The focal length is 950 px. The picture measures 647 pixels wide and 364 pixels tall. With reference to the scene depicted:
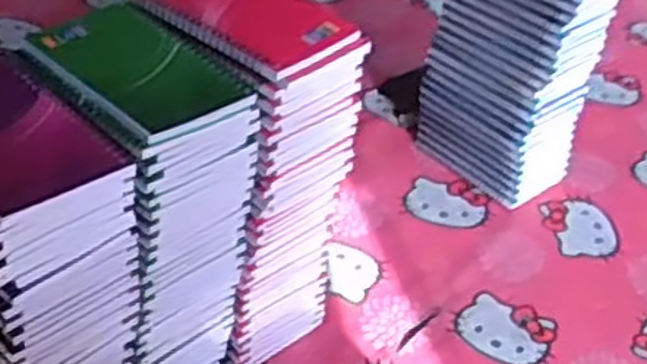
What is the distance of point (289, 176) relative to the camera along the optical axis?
64.9 cm

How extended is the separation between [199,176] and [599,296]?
468 mm

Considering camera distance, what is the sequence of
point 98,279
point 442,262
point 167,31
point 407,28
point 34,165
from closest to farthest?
1. point 34,165
2. point 98,279
3. point 167,31
4. point 442,262
5. point 407,28

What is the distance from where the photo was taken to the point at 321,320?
2.616 feet

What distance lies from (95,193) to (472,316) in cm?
44.4

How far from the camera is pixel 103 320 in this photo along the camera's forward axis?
56.1 cm

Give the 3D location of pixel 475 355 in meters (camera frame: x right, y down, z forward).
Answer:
(0.129, 0.149, 0.811)

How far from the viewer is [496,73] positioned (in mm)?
917

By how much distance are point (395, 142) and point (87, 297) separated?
22.42 inches

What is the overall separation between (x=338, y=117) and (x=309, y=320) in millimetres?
204

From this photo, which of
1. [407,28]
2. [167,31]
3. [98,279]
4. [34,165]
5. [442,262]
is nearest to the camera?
[34,165]

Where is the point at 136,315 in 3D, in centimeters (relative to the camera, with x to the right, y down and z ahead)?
(-11.7, 8.4, 58.9)

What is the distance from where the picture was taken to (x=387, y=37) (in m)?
1.216

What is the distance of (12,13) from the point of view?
118.4 cm

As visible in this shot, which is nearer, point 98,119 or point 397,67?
point 98,119

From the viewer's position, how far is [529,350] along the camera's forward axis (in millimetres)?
821

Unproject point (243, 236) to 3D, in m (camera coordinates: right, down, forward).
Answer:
(-0.055, 0.038, 0.656)

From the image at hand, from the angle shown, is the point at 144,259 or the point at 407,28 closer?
the point at 144,259

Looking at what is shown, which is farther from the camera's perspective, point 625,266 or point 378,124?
point 378,124

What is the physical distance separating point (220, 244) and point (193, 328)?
0.245ft

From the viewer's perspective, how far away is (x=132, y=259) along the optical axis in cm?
55.7

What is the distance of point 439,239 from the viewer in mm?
927
